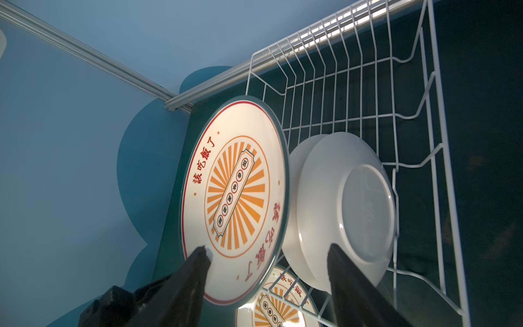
I need the distance between the fingertips and the round plate at (235,196). (Unit: mm) Leave out the unit.
117
